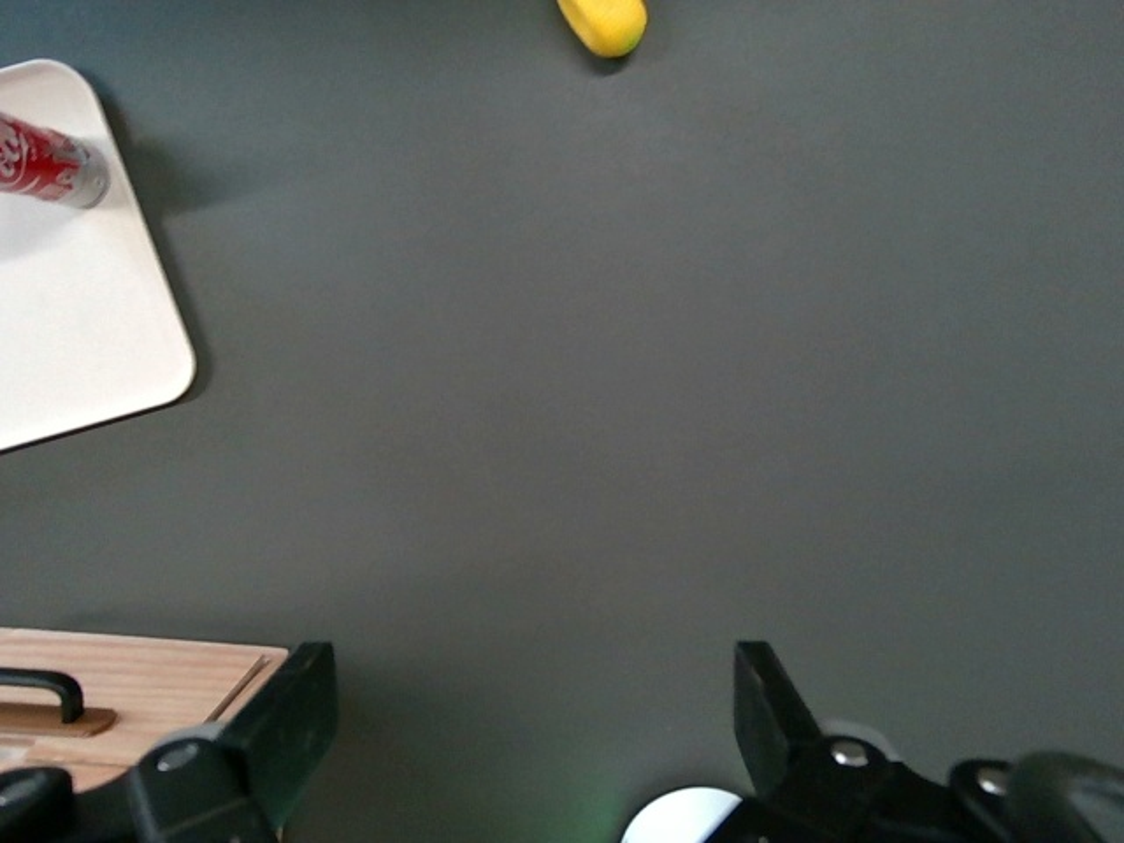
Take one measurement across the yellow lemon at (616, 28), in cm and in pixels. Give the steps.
Real span: about 5.2 cm
Edge pixels: (573, 28), (643, 28)
Apparent span = 643 - 573 = 70 px
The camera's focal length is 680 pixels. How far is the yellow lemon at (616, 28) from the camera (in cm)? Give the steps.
Depth = focal length * real span / apparent span = 680 * 5.2 / 70 = 50.5 cm
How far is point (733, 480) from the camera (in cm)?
58.0
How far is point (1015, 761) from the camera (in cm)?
63.5
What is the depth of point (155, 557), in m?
0.565
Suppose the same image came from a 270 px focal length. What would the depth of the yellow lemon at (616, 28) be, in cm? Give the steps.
Depth = focal length * real span / apparent span = 270 * 5.2 / 70 = 20.1 cm
